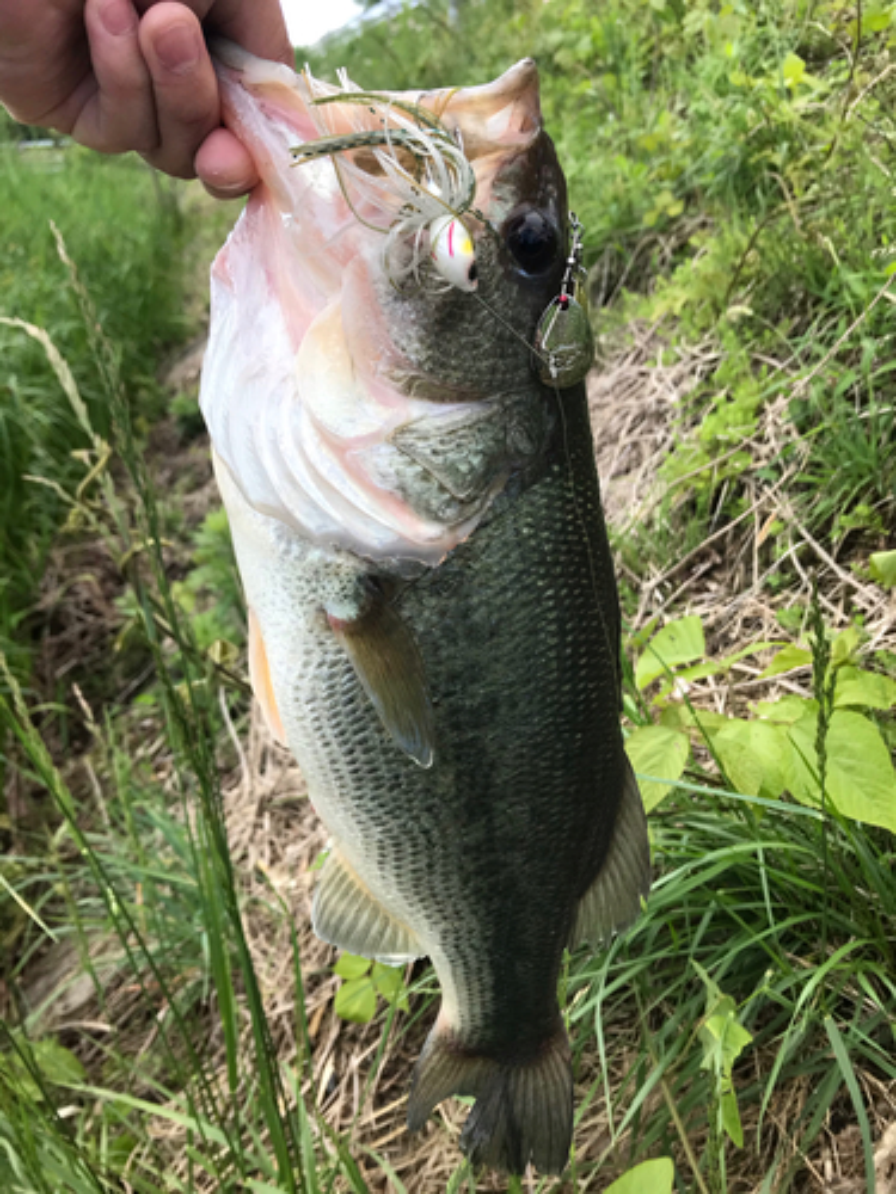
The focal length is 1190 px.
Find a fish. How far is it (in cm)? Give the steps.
Location: (431, 559)
Edges: (364, 91), (517, 1171)
Apparent size = sqrt((517 - 364)**2 + (1171 - 91)**2) = 1091 px
Real size ~ 39.0 cm
Depth = focal length * real size / apparent size = 1190 * 39.0 / 1091 = 42.5 cm
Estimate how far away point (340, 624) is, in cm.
42.5
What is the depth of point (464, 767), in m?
0.44
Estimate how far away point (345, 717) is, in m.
0.44
